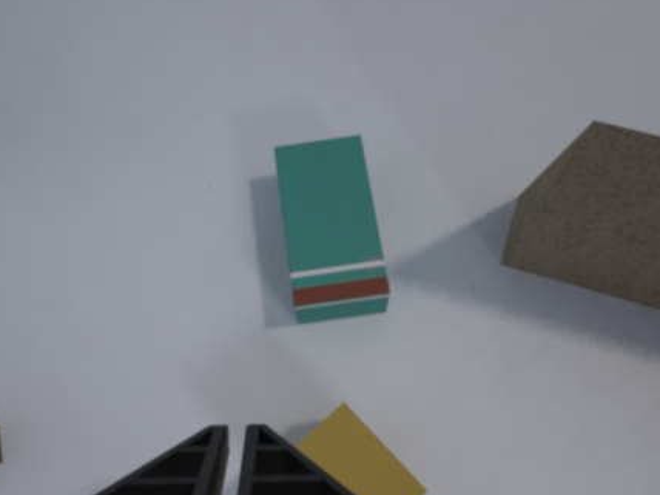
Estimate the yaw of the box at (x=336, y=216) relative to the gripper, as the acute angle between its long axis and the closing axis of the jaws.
around 84°
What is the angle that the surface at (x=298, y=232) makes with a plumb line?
around 90°
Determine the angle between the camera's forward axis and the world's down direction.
around 23°
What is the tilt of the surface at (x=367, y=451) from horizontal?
around 0°
